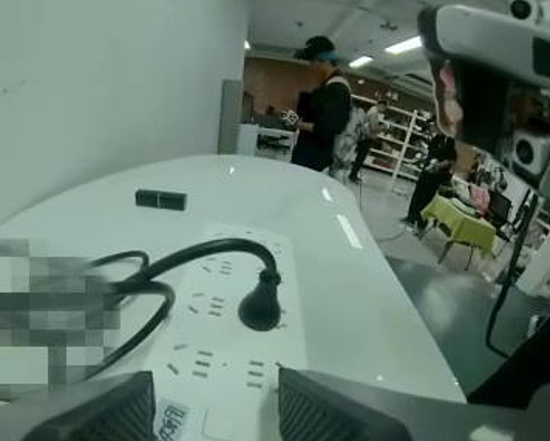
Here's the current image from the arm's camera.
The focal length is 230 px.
1. the point at <124, 316> further from lens than the point at <61, 127>
Reply YES or NO.
NO
2. How far away does the point at <141, 70> sit from the point where this was shot (inches)? Just the number.
19.9
3. How far is the point at <420, 382> from me, looking through this camera (inches)? Just the number.
5.7
4. What's the spatial distance between the point at <61, 127> and the point at <339, 217> (inches)? Just the number.
19.7
